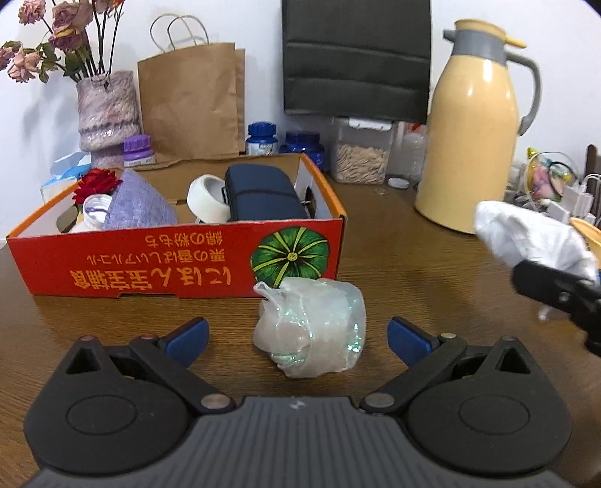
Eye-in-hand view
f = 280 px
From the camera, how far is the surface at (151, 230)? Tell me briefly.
Around 17.7 centimetres.
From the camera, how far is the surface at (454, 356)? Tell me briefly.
Around 7.7 centimetres.
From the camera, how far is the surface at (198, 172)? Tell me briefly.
Around 37.6 centimetres.
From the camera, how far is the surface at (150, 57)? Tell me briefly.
Around 38.1 centimetres.
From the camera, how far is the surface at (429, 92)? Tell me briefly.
Around 39.5 centimetres.
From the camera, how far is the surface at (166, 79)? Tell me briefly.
Around 40.2 centimetres.
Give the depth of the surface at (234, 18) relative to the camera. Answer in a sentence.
That's 40.0 centimetres.
